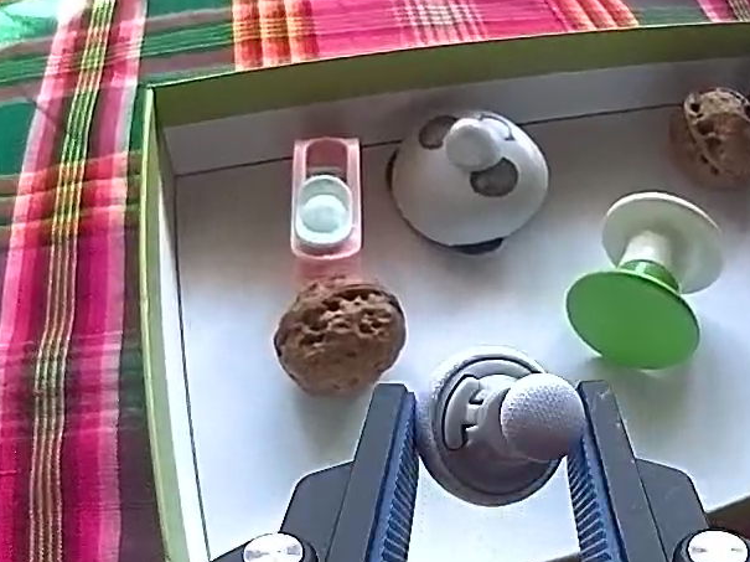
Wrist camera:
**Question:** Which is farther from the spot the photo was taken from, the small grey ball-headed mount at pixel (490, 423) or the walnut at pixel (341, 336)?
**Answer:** walnut

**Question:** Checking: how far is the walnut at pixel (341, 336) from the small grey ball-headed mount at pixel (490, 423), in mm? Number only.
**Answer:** 62

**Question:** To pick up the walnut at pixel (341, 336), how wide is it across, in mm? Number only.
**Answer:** 27

